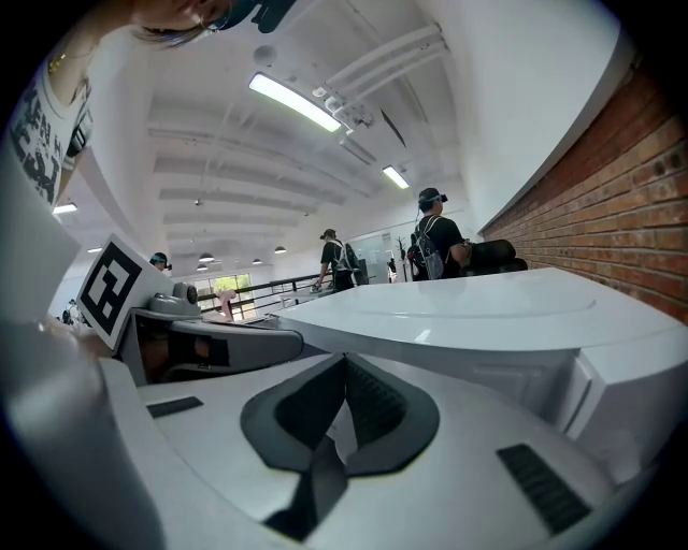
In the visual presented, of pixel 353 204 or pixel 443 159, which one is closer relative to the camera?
pixel 443 159

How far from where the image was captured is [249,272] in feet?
16.540

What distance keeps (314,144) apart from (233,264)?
14.811 feet

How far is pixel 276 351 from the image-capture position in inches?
4.40

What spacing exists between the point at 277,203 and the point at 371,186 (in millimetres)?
2810

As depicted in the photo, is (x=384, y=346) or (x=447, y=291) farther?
(x=447, y=291)

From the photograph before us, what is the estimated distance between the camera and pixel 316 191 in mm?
4314

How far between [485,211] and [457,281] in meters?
2.807

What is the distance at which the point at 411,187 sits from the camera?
415.8cm

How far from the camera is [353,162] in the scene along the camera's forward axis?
3236 mm

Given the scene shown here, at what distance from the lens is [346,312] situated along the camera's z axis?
7.79 inches

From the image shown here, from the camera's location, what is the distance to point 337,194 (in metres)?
4.881

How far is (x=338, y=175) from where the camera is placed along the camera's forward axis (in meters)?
3.572

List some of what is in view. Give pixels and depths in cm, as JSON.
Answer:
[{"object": "white casing", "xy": [485, 313], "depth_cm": 10.3}]

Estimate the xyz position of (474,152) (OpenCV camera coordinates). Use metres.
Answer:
(1.738, -1.650, 1.538)

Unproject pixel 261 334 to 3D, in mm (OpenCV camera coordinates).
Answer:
(-63, 46, 109)

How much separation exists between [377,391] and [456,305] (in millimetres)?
119

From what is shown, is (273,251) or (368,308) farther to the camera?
(273,251)
